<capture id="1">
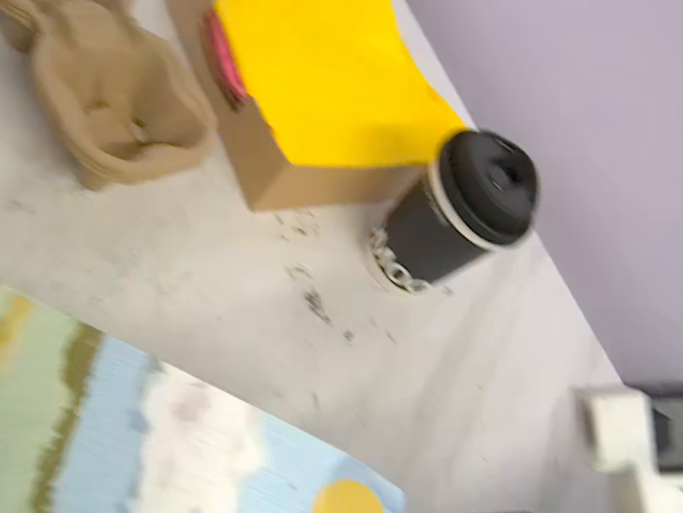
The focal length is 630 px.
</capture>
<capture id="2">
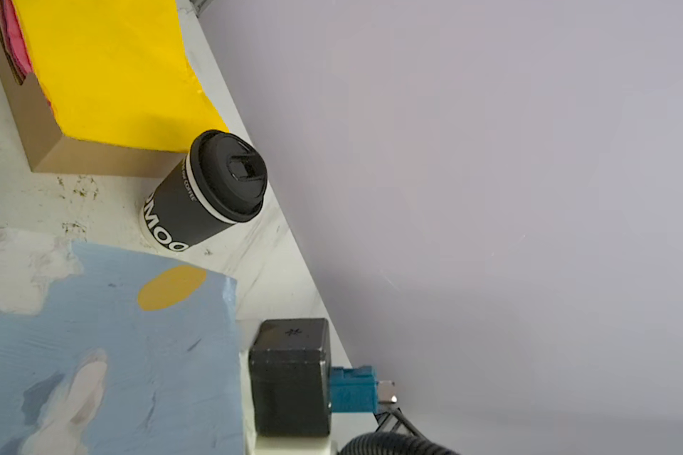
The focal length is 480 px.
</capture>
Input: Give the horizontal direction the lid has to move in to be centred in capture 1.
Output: left
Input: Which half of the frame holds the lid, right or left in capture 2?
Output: left
